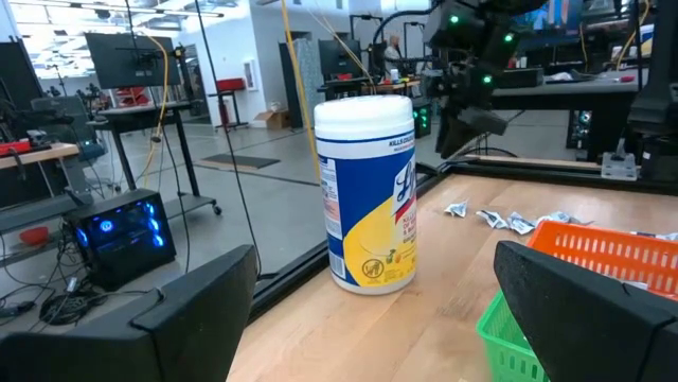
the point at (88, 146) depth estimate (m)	1.8
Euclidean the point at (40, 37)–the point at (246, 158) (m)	2.5
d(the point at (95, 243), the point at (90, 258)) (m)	0.1
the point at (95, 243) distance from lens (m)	1.7
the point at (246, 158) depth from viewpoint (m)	4.0
